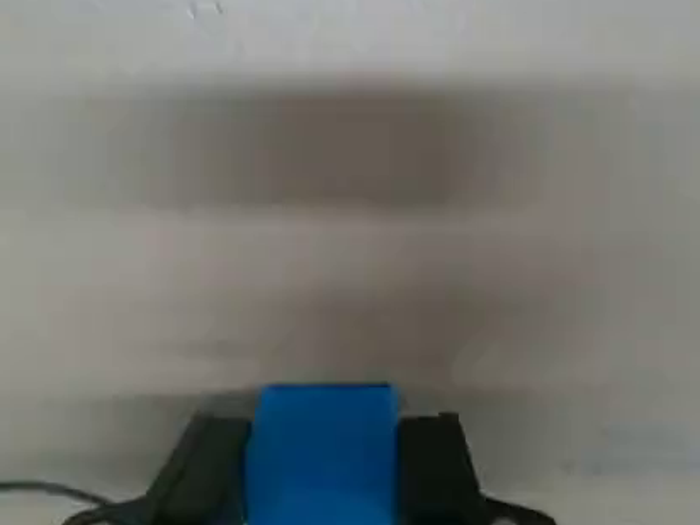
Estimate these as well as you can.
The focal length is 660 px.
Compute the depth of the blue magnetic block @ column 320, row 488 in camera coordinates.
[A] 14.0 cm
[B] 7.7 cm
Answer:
[A]
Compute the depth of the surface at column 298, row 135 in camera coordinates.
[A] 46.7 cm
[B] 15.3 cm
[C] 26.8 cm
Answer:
[B]
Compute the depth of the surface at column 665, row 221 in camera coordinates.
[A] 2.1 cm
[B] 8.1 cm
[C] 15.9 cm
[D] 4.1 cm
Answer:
[C]
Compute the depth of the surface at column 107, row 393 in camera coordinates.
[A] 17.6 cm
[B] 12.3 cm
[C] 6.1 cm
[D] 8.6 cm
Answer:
[A]
